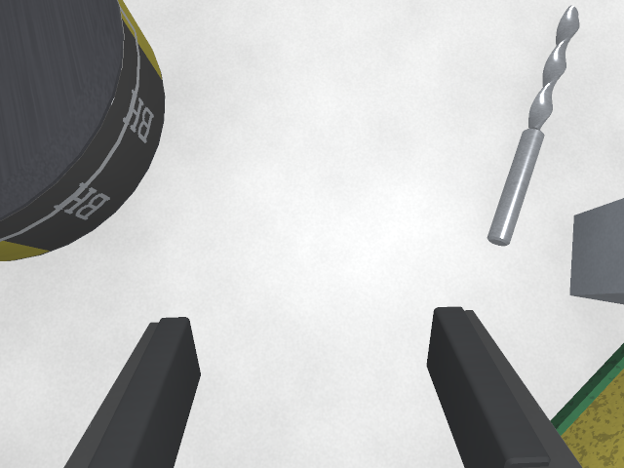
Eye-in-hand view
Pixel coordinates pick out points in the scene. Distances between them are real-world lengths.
The point at (x=15, y=264) to the point at (x=146, y=16), how far?

83 mm

What is the distance between the camera and the point at (x=489, y=80)?

121 mm

So how far away from us is the point at (x=487, y=255) in this picture?

111 mm

Pick the nearer of the point at (x=69, y=155) and the point at (x=396, y=217).

the point at (x=69, y=155)

Give me the depth of the point at (x=146, y=16).

124 mm

Camera distance of the point at (x=15, y=264)?

110 mm

The point at (x=308, y=236) is how far from the camera?

112 mm

